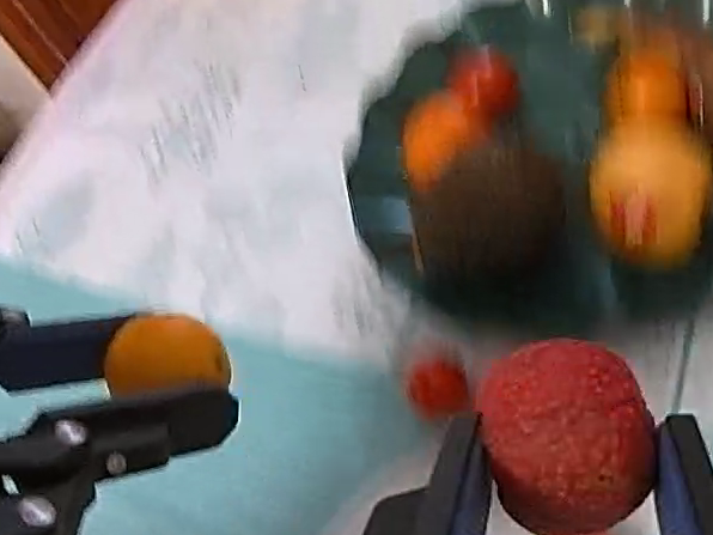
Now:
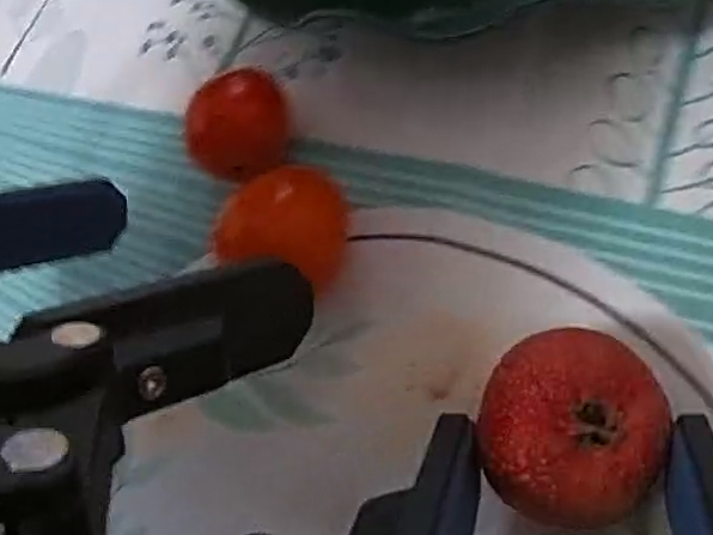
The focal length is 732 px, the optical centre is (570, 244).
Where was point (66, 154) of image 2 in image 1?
[287, 387]
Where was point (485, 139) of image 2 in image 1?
hidden
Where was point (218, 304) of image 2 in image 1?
moved
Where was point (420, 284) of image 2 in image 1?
hidden
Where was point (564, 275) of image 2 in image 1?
hidden
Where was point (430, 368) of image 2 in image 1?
hidden
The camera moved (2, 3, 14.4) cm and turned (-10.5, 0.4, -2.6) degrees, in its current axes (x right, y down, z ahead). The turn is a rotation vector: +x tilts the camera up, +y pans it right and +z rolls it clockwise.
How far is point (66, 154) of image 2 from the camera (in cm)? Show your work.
Same point in image 1: (287, 387)
Lens distortion: too large to triangulate
Estimated depth ~ 19.2 cm
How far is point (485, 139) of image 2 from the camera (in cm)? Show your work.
Same point in image 1: hidden, so can't triangulate
Estimated depth ~ 16.4 cm
